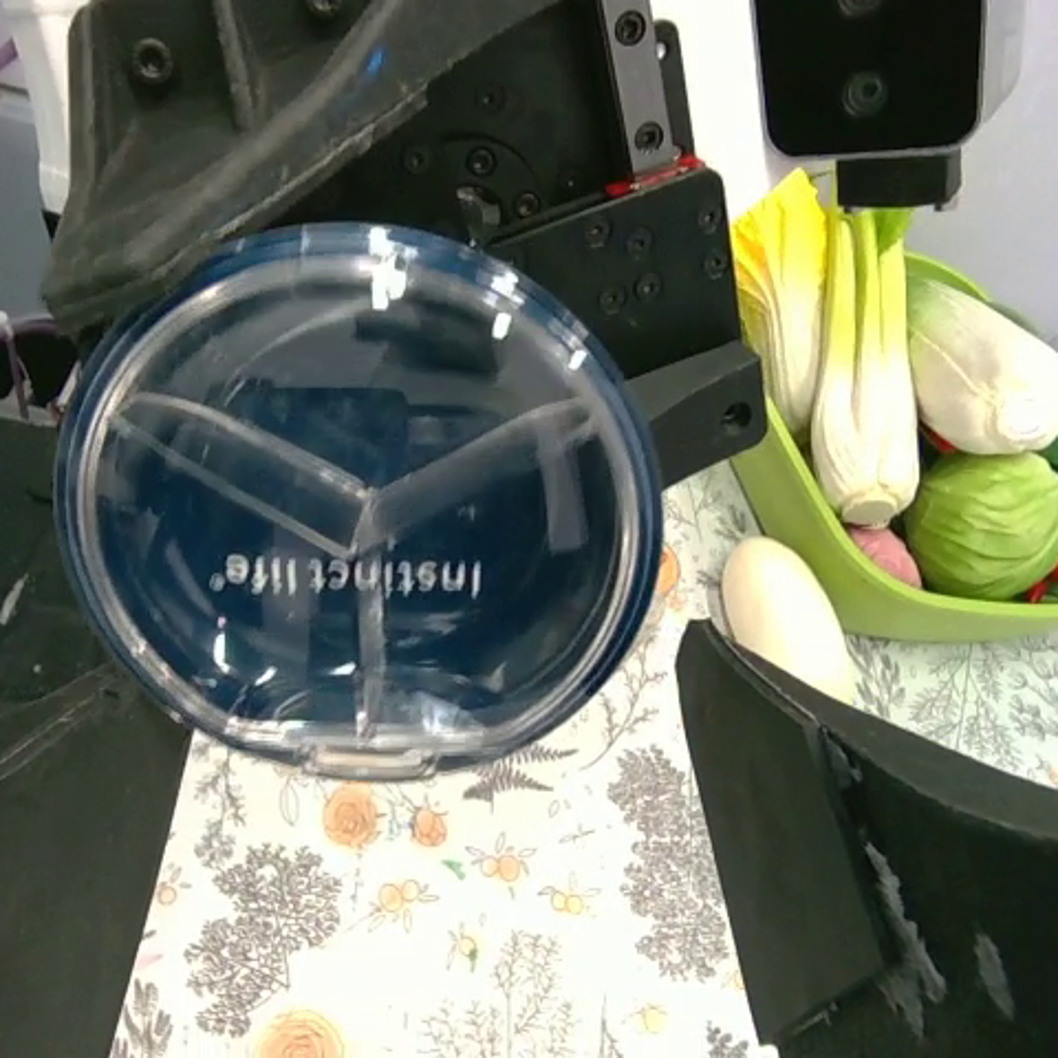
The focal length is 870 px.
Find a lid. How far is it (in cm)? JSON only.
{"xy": [362, 505], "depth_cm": 10.5}
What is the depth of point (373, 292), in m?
0.092
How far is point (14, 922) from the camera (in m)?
0.086
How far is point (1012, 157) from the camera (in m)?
0.697
